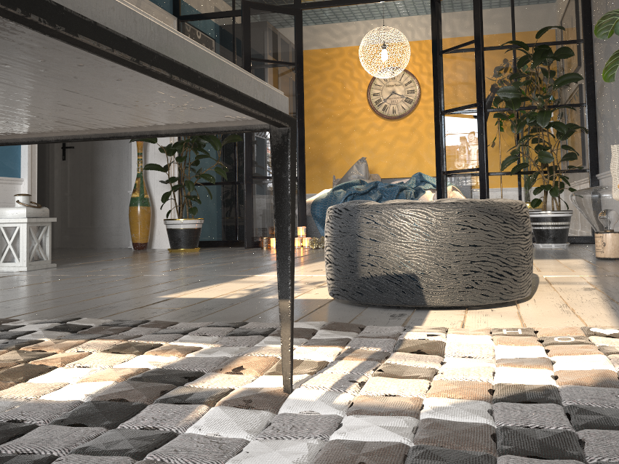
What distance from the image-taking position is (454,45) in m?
5.61

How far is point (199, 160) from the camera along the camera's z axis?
6507 mm

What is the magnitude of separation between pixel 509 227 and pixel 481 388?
1068mm

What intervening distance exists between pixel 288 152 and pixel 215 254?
14.4ft

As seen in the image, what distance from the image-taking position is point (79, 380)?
1.20 metres

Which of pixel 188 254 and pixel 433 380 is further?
pixel 188 254

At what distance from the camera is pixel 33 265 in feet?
13.4

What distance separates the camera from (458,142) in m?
5.62

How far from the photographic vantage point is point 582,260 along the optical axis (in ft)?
12.5

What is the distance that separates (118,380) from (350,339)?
0.52 meters

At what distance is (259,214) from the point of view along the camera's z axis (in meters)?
5.98

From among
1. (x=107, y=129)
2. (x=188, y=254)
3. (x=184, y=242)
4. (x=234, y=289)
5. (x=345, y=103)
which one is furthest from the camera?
(x=345, y=103)

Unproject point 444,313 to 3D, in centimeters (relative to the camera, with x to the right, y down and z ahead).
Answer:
(41, 24, 195)

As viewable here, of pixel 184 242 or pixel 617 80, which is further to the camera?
pixel 184 242

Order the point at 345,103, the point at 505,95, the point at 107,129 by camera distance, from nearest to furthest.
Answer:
the point at 107,129 → the point at 505,95 → the point at 345,103

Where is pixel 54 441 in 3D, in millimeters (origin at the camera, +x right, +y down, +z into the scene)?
(-333, 271, 880)

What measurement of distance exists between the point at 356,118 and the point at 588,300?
22.4 feet

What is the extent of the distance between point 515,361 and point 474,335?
243 millimetres

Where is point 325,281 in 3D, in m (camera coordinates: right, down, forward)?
(0.07, 0.22, 2.95)

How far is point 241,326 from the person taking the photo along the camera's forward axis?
1.68 metres

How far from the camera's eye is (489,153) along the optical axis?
18.9ft

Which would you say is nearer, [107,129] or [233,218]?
[107,129]

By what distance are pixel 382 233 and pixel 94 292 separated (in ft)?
4.47
